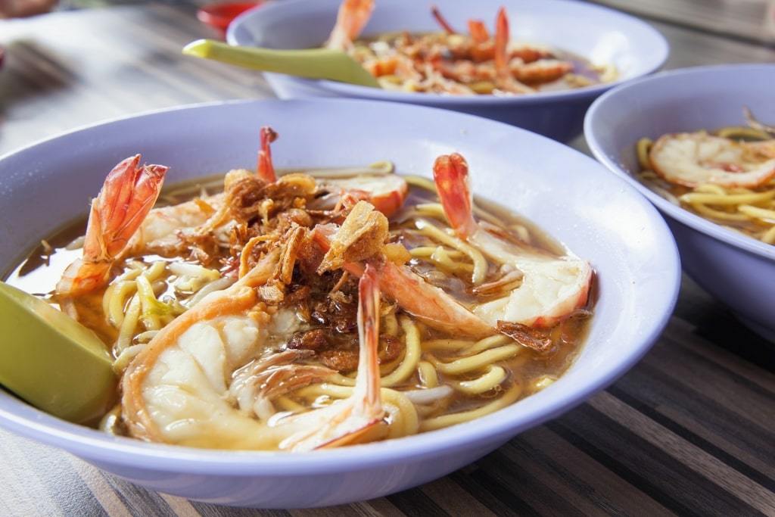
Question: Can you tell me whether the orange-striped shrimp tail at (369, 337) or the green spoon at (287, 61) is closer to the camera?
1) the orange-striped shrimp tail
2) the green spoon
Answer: 1)

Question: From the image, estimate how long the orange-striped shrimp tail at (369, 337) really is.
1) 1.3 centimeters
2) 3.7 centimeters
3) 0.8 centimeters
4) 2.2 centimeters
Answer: 2)

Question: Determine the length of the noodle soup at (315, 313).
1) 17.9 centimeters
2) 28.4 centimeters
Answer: 1)

